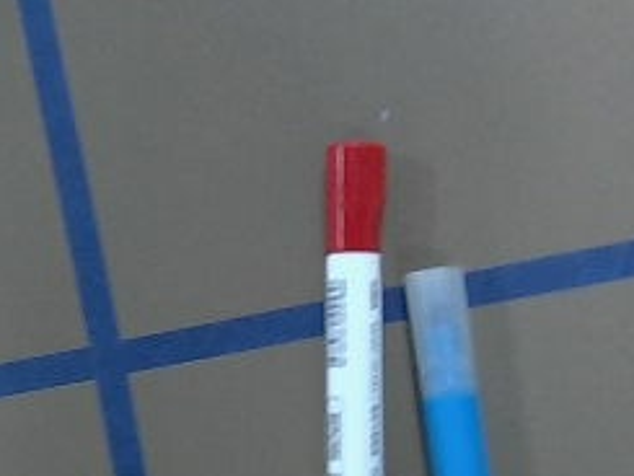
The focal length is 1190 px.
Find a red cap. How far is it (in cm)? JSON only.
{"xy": [353, 161], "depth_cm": 32.6}
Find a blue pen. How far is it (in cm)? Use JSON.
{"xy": [438, 314], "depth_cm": 32.2}
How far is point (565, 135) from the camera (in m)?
0.33
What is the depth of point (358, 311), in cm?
32.4
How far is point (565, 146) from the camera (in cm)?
32.7
